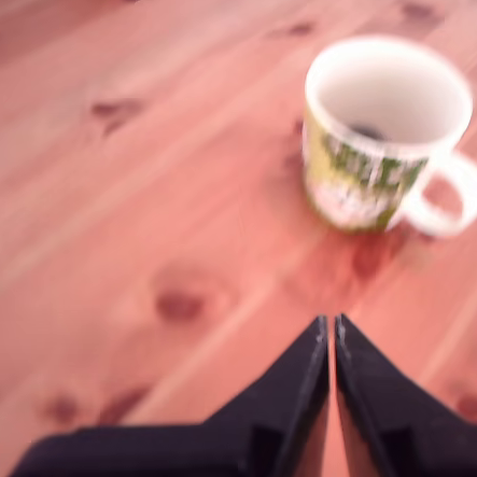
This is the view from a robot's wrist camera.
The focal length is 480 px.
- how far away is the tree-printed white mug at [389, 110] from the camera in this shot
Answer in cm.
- 28.1 cm
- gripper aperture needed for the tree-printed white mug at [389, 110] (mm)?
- 76 mm
